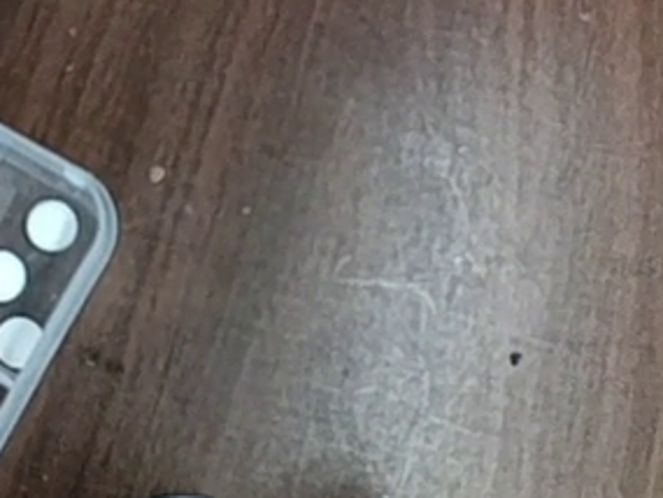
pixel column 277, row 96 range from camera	137 mm
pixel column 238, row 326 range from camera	128 mm
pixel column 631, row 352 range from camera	145 mm
